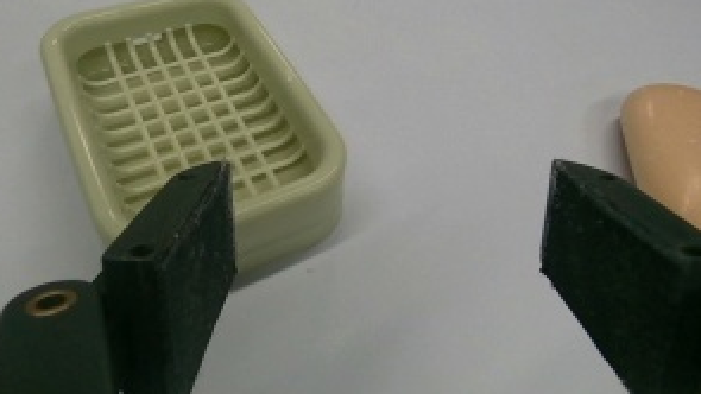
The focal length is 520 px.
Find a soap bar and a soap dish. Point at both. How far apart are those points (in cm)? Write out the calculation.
Soap bar: at (699, 162), depth: about 20.1 cm
Soap dish: at (179, 89), depth: about 21.6 cm
Difference across the image: about 21.1 cm
Depth difference = 21.6 - 20.1 = 1.5 cm
Total distance = sqrt(difference across the image^2 + depth difference^2) = sqrt(21.1^2 + 1.5^2) = 21.2 cm
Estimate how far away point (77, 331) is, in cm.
6.1
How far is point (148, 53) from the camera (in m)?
0.23
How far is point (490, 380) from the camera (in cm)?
16.4
